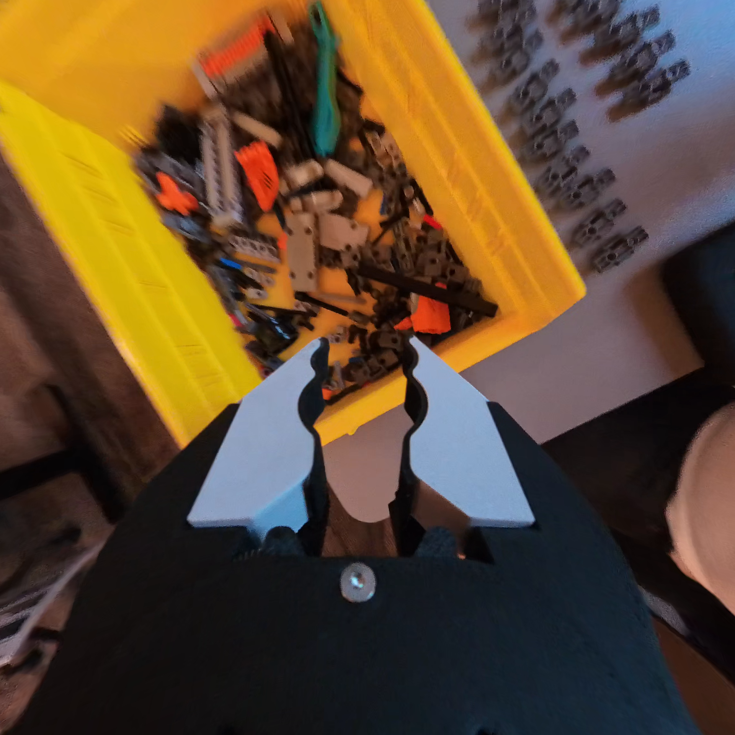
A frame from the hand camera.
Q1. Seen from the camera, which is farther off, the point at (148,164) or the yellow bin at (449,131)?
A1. point at (148,164)

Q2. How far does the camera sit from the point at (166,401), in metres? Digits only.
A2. 0.171

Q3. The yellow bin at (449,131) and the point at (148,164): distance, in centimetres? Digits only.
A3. 23.1

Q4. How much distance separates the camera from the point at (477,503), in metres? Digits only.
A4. 0.066

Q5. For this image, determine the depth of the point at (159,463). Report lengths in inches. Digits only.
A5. 44.3

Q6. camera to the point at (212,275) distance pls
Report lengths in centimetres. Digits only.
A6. 25.4

